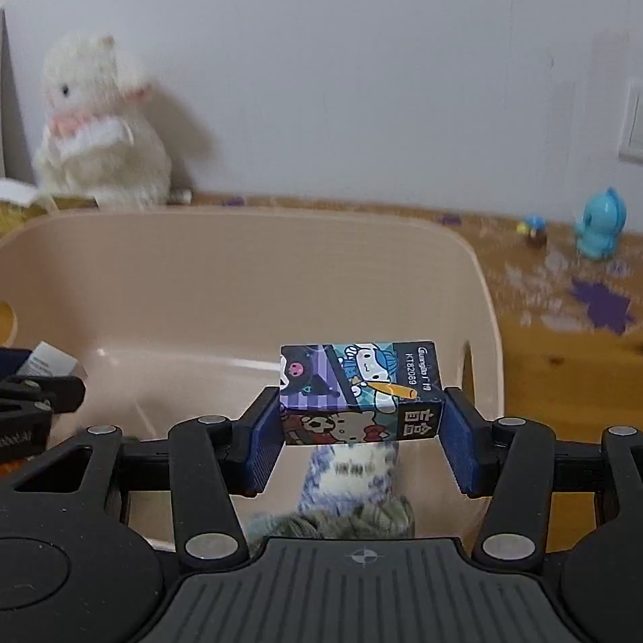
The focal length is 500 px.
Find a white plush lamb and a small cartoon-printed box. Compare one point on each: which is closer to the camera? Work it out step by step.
White plush lamb: at (98, 149), depth: about 43.3 cm
Small cartoon-printed box: at (342, 393), depth: about 12.8 cm
Depths: 12.8 < 43.3
Closer to the camera: small cartoon-printed box
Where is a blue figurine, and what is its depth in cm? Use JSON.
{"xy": [600, 226], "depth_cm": 44.9}
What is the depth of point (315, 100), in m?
0.507
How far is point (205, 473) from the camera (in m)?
0.076
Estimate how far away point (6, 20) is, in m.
0.480
